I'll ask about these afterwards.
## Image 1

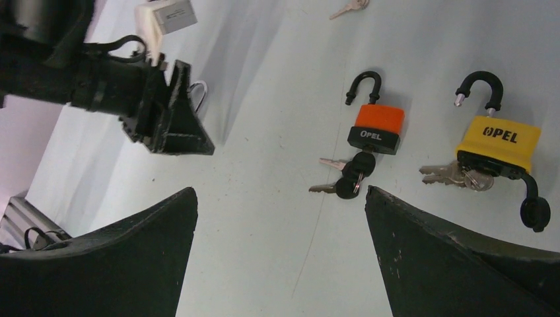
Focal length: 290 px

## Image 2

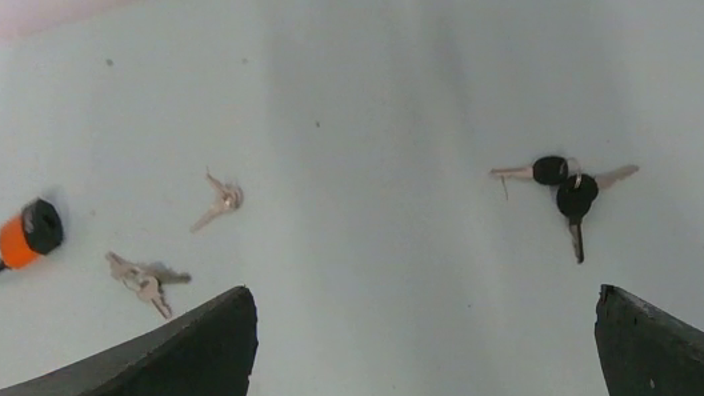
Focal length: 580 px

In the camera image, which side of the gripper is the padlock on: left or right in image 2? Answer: left
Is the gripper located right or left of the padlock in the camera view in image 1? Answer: left
